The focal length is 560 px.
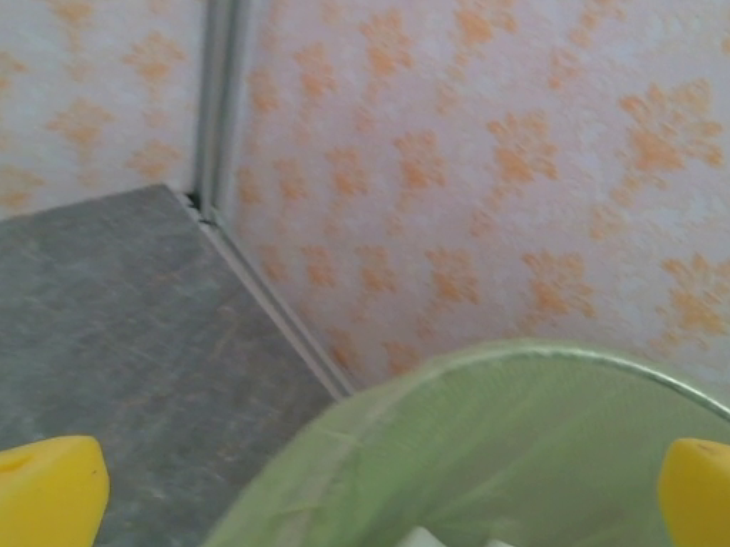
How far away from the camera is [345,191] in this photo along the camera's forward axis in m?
0.513

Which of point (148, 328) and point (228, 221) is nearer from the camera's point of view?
point (148, 328)

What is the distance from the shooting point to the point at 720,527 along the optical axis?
0.079 m

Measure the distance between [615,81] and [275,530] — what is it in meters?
0.279

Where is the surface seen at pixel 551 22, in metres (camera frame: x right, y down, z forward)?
(0.108, -0.146, 0.314)

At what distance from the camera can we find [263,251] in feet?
2.197

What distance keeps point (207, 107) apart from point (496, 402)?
486 millimetres

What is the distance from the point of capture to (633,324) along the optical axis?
336mm

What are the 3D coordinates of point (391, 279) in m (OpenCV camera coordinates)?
(0.024, 0.005, 0.503)

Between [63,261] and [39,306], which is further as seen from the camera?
[63,261]

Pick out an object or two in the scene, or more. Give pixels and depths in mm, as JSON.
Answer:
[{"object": "green-lined round bin", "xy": [350, 489], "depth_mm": 193}]

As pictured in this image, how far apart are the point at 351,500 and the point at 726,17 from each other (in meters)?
0.271

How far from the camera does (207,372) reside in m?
0.506

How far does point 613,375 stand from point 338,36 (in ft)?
1.138

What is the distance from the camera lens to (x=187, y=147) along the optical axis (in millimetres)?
648

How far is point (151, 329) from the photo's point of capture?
0.521 metres

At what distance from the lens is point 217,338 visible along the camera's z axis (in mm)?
533

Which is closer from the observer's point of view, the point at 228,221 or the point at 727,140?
the point at 727,140
